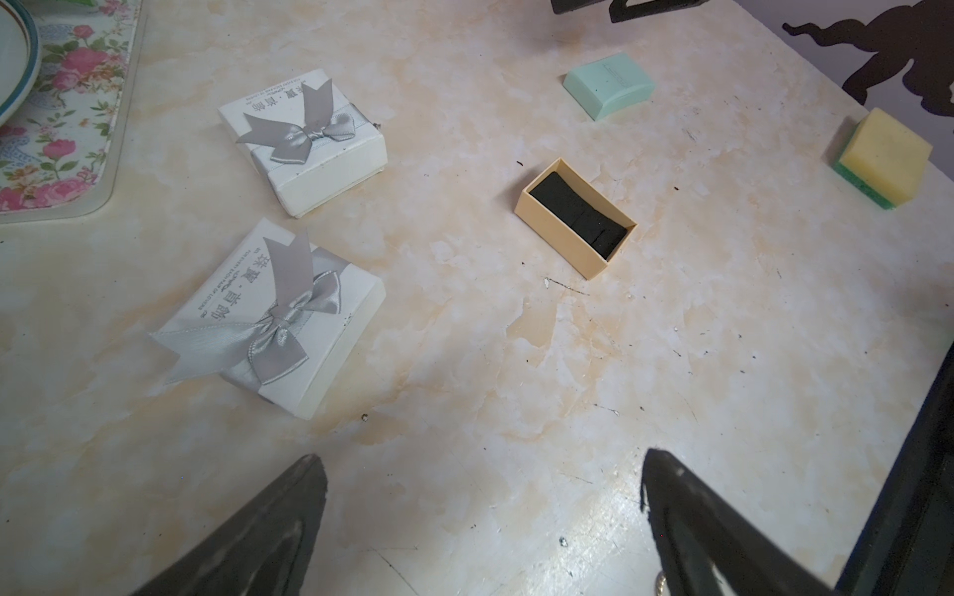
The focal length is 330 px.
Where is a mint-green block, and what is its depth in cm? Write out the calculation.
Location: (607, 83)
Edges: (599, 60), (619, 109)
Apparent size = sqrt((619 - 599)**2 + (109 - 60)**2) = 53 px
Real size ~ 5.0 cm
Depth = focal length * real size / apparent size = 330 * 5.0 / 53 = 31.1 cm
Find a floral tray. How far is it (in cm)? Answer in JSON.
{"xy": [97, 50], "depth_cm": 24.5}
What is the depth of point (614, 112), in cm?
33.3
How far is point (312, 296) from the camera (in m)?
0.17
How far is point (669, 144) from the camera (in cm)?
33.0
